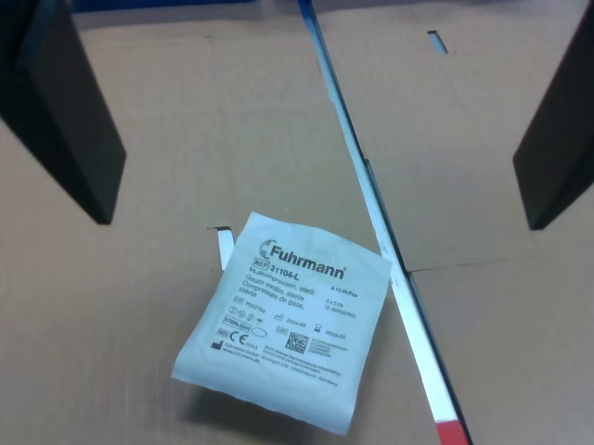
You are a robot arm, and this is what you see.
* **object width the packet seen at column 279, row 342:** 7.0 centimeters
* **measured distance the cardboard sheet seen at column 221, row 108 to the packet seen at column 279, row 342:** 18.1 centimeters
